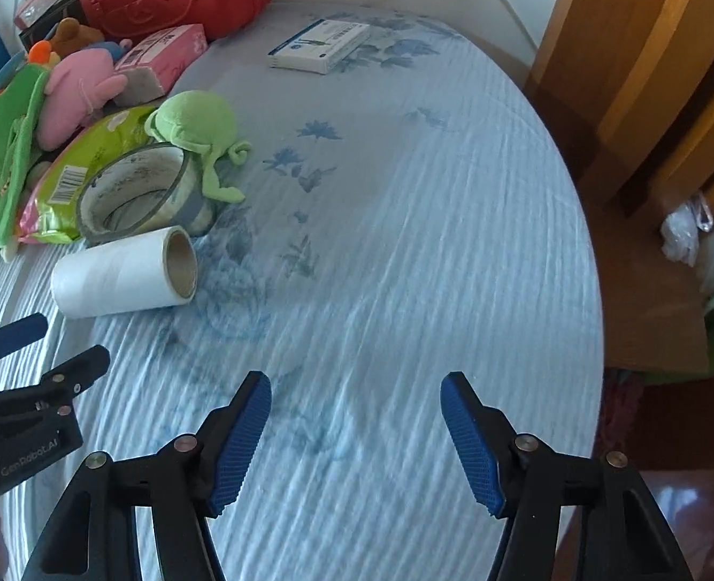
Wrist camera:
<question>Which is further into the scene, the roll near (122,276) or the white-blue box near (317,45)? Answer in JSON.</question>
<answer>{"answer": "white-blue box"}</answer>
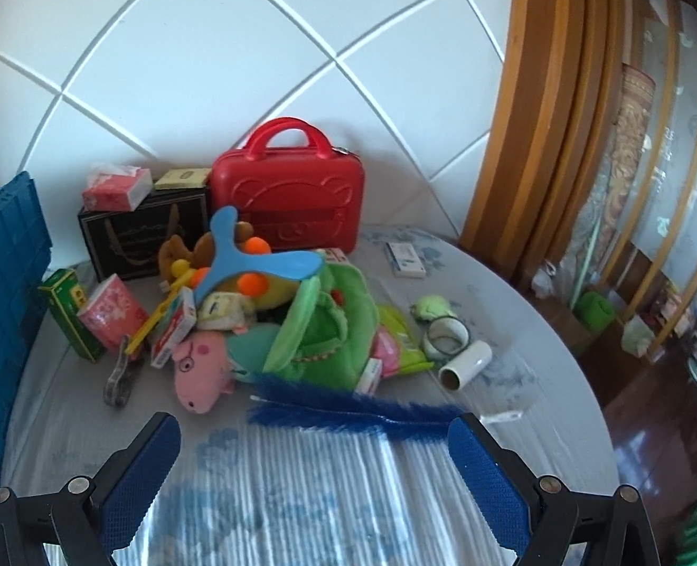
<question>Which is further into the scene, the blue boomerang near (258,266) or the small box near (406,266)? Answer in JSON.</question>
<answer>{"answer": "small box"}</answer>
